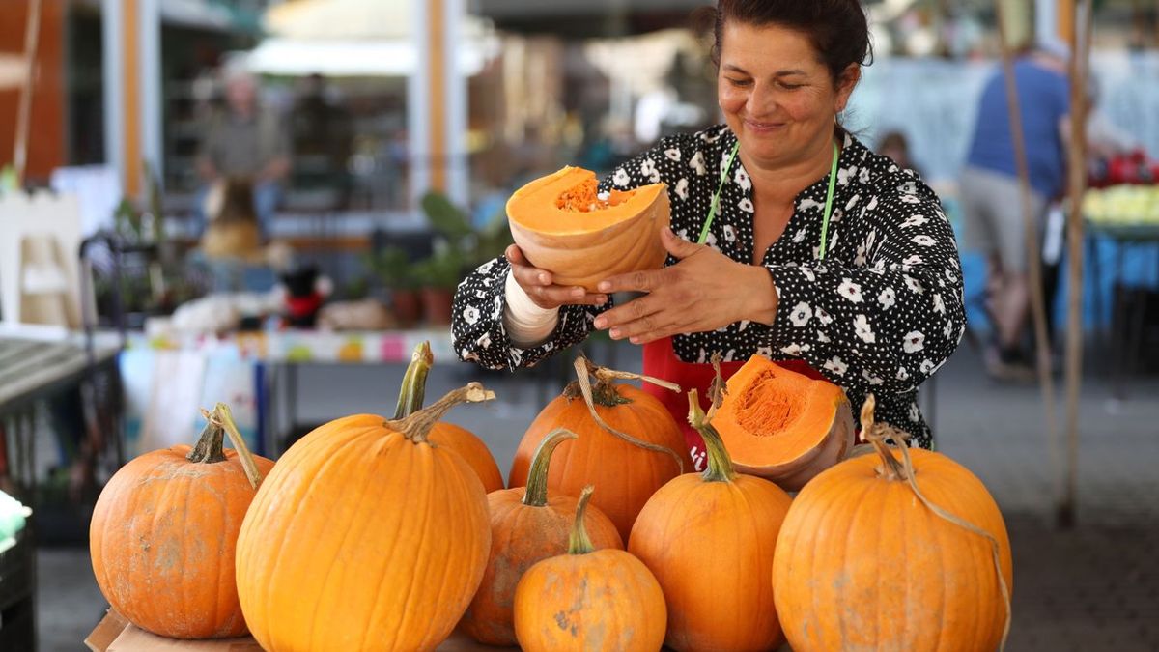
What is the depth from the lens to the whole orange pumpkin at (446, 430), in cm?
193.1
